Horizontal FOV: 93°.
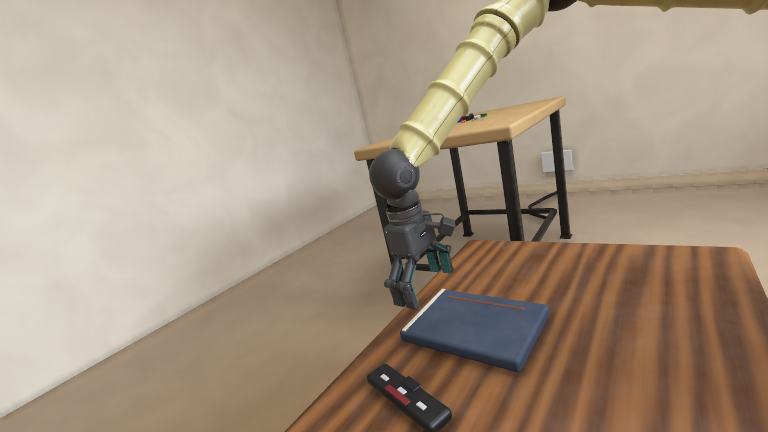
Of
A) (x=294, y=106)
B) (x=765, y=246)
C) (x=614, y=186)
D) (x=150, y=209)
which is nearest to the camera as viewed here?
(x=765, y=246)

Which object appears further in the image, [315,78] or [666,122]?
[315,78]

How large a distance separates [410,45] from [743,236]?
2.580 m

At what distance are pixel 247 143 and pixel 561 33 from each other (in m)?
2.332

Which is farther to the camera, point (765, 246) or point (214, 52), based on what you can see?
point (214, 52)

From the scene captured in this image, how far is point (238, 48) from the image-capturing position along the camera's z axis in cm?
262.1

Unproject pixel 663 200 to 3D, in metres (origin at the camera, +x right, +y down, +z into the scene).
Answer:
(1.751, -0.097, 2.304)

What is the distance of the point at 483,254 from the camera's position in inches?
44.12

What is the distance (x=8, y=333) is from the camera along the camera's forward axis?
1.680m

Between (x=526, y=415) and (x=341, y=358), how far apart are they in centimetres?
107.2

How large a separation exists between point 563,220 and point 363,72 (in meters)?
2.354

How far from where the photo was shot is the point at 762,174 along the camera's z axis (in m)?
2.202

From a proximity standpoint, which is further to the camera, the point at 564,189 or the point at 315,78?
the point at 315,78

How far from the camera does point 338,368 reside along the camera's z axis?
145.6 cm

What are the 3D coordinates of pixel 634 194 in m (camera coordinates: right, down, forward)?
(1.709, -0.147, 2.510)

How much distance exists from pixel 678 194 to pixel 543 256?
1.962 meters

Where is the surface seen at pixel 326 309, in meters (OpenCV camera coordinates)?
(-0.303, 0.493, 1.939)

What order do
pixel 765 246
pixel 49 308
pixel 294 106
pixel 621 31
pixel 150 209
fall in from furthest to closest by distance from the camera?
1. pixel 294 106
2. pixel 621 31
3. pixel 150 209
4. pixel 49 308
5. pixel 765 246

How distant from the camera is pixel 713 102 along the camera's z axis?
2.221 m

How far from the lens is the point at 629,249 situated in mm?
954

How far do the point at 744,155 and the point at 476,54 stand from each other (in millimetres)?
2580

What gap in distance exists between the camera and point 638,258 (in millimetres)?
903

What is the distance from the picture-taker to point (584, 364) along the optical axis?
24.59 inches
